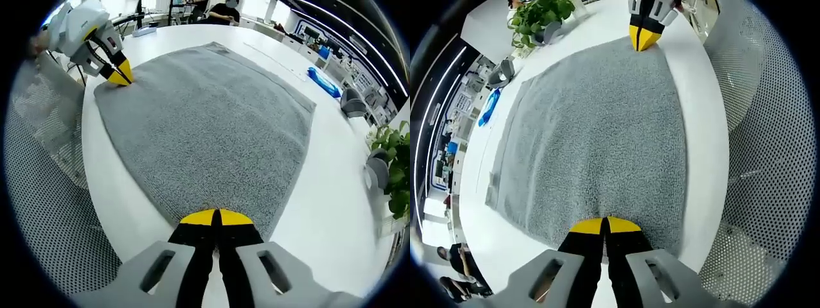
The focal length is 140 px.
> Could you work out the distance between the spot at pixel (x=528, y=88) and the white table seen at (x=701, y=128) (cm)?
~35.9 cm
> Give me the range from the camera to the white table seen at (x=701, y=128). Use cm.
~11.4 cm
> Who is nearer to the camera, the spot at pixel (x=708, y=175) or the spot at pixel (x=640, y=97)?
The spot at pixel (x=708, y=175)
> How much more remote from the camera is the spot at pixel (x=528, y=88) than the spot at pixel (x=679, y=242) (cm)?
~17.0 cm
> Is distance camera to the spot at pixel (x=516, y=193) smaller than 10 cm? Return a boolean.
False
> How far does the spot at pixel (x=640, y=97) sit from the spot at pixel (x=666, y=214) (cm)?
~12.6 cm
